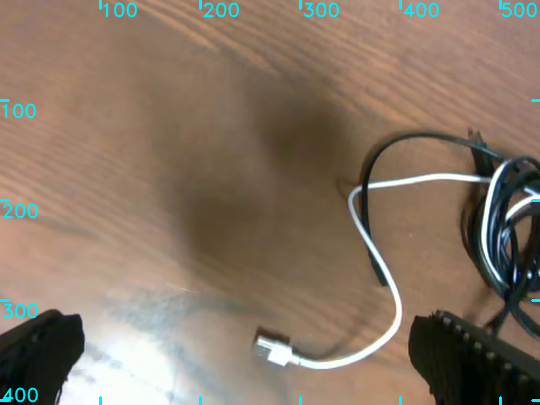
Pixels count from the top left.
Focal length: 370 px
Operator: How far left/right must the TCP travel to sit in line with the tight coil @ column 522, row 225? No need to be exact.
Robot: right: 237 millimetres
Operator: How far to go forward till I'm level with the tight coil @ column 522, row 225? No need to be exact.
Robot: 202 millimetres
